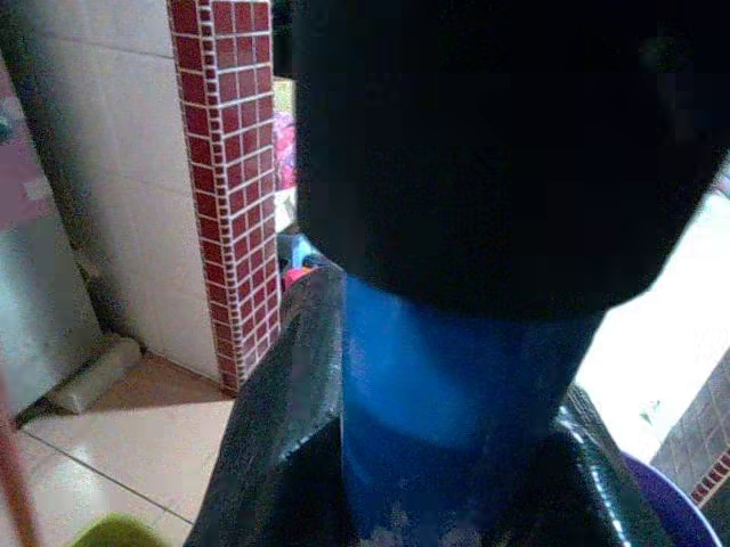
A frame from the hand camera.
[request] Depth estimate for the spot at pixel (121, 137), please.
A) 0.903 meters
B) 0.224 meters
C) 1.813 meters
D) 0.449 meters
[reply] A)
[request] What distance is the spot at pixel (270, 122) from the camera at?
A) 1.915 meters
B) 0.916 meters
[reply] B)
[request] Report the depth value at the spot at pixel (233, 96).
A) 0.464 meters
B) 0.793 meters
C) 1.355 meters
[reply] B)
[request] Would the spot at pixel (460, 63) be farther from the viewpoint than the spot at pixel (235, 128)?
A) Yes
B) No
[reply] B)
